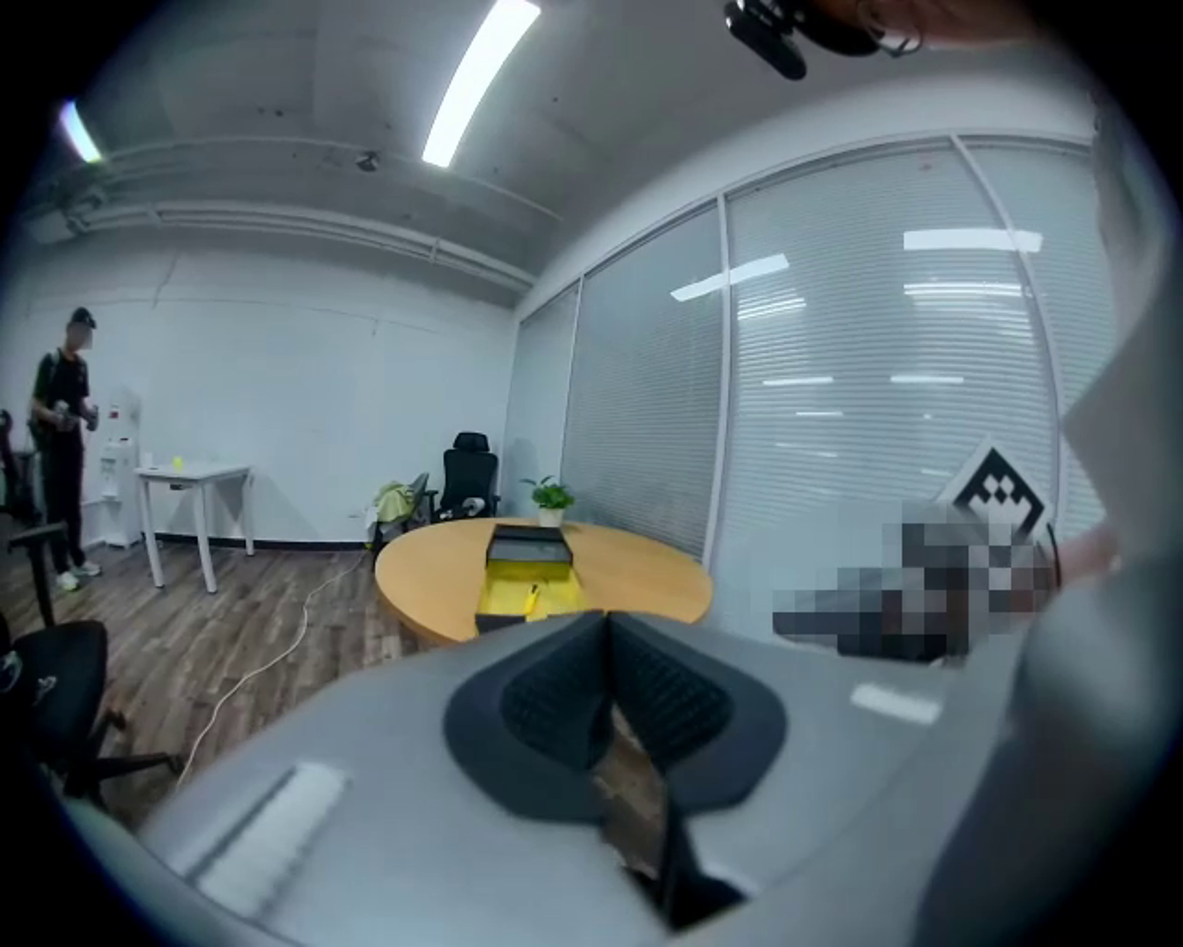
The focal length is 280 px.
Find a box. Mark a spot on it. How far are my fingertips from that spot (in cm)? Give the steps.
Where the fingertips would meet: at (615, 600), depth: about 11.0 cm
Box: at (531, 583), depth: about 59.5 cm
Ahead = object depth - fingertip depth = 59.5 - 11.0 = 48.5 cm
Right of the fingertips: about -15.3 cm
Down from the fingertips: about 19.8 cm
Total distance = sqrt(ahead^2 + right^2 + down^2) = sqrt(48.5^2 + (-15.3)^2 + 19.8^2) = 54.6 cm
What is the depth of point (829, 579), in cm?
67.6
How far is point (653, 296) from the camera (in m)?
1.278
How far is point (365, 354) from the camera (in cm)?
198.5
